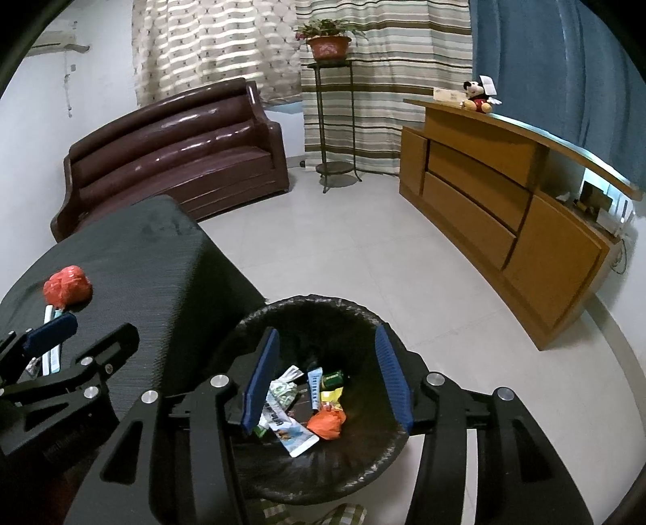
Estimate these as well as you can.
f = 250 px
Relative to the camera, the spot at (333, 67) sits at a depth of 1262 millimeters.
Along the camera's viewing axis, the spot at (294, 320) is 321 millimeters out.
With the spot at (117, 321) set to zero depth, the spot at (534, 297) sits at 493 millimeters.
The z-distance from the camera to the spot at (193, 276) is 213 millimeters.
